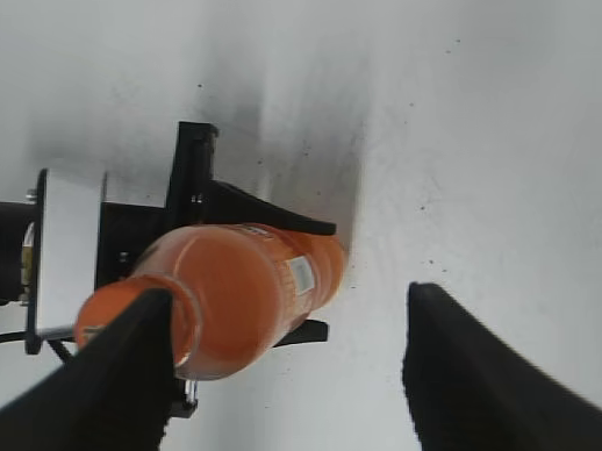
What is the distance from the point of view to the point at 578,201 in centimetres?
35.1

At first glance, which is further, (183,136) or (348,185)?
(348,185)

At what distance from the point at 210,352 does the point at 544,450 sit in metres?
0.133

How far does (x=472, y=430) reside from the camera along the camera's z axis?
0.276 feet

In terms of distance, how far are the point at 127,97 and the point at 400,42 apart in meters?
0.203

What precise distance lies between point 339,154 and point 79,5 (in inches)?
9.05

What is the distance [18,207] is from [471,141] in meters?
0.273

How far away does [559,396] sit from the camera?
7.9 cm

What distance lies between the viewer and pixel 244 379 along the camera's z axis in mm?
419

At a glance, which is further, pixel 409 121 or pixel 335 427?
pixel 335 427

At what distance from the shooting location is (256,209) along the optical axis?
0.980 ft

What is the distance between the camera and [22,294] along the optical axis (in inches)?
12.06

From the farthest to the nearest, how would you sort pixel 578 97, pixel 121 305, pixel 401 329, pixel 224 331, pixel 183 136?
pixel 401 329 → pixel 578 97 → pixel 183 136 → pixel 224 331 → pixel 121 305

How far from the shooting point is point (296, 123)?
393 mm

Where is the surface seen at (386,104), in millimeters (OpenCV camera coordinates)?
(56, -80, 376)

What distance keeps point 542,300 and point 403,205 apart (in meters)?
0.104

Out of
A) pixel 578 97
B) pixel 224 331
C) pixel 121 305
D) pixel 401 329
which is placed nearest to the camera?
pixel 121 305

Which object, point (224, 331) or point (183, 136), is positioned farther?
point (183, 136)

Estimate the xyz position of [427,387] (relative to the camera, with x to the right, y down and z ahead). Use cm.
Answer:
(2.3, 3.0, 10.5)

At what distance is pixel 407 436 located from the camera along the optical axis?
392 mm

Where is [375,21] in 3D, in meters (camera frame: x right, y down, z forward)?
(0.049, -0.134, 0.372)

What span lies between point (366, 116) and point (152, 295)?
0.955 ft

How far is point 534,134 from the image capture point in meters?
0.354
